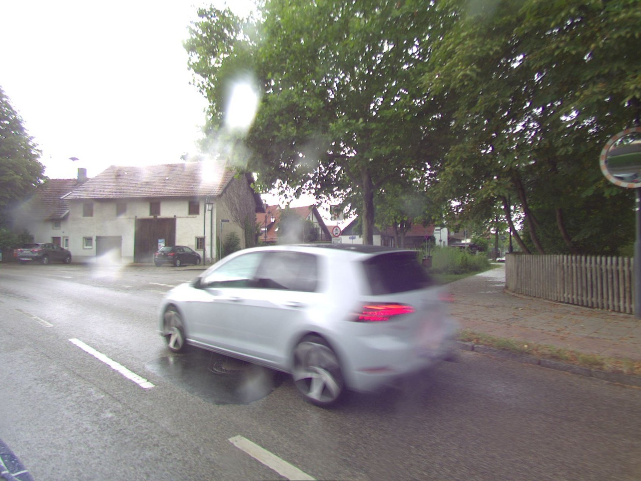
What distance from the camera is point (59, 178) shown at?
140ft

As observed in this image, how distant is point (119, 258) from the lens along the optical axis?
32175mm

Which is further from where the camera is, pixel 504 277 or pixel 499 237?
pixel 499 237

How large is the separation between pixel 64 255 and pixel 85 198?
4.87 meters

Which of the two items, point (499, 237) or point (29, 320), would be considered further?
point (499, 237)

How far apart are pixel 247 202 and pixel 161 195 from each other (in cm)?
891

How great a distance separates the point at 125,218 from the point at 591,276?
3228 cm

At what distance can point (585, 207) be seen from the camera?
10.6 m

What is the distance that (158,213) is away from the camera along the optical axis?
3186cm

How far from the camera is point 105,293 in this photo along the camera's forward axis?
12.3 m

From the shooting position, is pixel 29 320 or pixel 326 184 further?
pixel 326 184

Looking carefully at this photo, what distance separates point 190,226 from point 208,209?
197 centimetres

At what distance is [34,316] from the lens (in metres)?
8.35

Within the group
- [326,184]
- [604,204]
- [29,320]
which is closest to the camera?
[29,320]

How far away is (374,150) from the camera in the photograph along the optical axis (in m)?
10.3

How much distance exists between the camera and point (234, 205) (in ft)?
114

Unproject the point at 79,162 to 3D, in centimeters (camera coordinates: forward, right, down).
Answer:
(3951, -2445, -773)

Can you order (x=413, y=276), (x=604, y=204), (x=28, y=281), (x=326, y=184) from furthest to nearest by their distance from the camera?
(x=28, y=281) > (x=326, y=184) > (x=604, y=204) > (x=413, y=276)

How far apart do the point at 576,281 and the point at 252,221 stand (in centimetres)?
3384

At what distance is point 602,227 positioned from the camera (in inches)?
427

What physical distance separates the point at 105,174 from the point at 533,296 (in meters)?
40.4

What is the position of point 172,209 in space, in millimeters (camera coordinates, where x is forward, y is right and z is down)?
(31557, -11898, -2401)

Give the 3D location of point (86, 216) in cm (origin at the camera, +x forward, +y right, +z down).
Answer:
(3278, -1964, -198)
